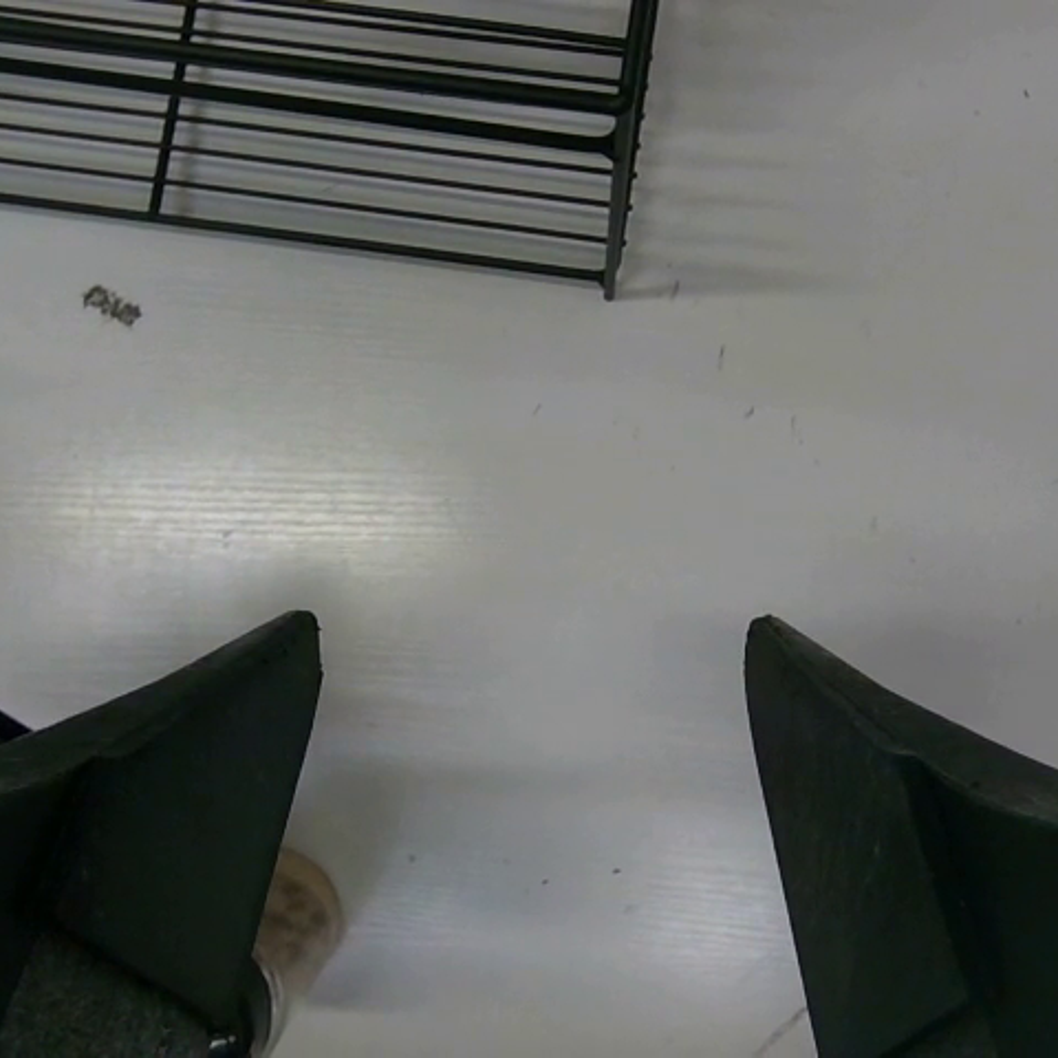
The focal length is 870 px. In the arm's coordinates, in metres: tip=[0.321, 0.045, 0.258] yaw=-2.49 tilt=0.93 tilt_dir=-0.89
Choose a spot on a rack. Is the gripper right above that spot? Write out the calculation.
Rack: pixel (450, 137)
Going straight down, the gripper lands at: (575, 599)
Gap right in the picture ~ -0.058 m
Gap up in the picture ~ 0.213 m
Picture right, in the arm's axes = (cos(yaw), sin(yaw)) = (cos(-2.49), sin(-2.49)) = (-0.795, -0.606)
Picture up, in the arm's axes = (-sin(yaw), cos(yaw)) = (0.606, -0.795)
Move = gap right * picture right + gap up * picture up = -0.058 * (-0.795, -0.606) + 0.213 * (0.606, -0.795) = (0.175, -0.134) m
Target = tip + move = (0.321, 0.045) + (0.175, -0.134) = (0.496, -0.089) m
Distance to move = sqrt(0.175**2 + (-0.134)**2) = 0.220 m
Lined up (within 0.02 m)? 0.220 >= 0.02, so no
